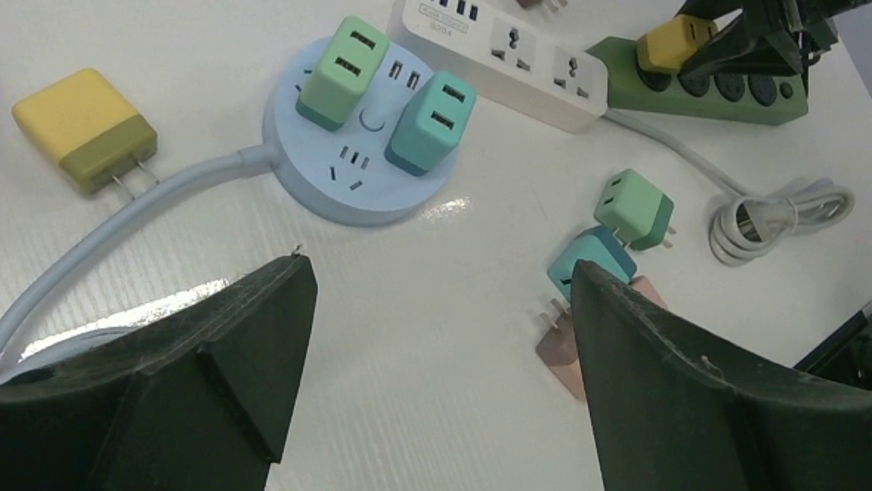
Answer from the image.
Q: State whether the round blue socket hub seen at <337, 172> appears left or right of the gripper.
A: Left!
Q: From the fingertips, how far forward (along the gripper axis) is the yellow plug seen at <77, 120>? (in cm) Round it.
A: Roughly 10cm.
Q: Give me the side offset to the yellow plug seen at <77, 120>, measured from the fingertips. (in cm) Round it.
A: I'd say 17cm to the left.
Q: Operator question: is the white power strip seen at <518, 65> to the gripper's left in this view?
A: No.
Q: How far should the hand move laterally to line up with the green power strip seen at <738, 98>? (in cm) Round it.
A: Just about 24cm to the right.
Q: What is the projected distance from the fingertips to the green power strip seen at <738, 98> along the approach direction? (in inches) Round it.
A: Close to 12in.
